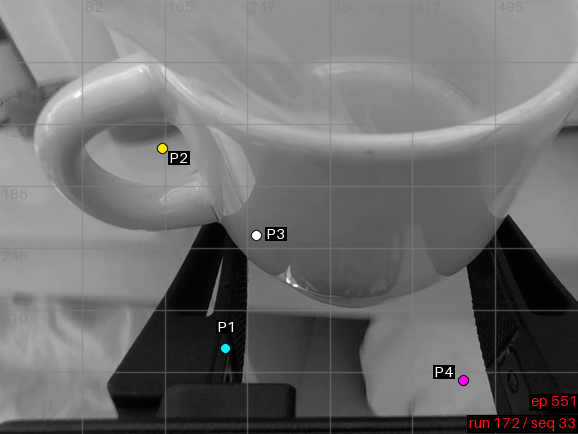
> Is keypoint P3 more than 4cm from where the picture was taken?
yes
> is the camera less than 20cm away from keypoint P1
yes
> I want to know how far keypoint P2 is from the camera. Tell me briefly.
Looks like 52.6cm.
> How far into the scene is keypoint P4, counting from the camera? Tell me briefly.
It's about 55.8cm away.
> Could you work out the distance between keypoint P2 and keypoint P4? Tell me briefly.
I get 53.6cm.
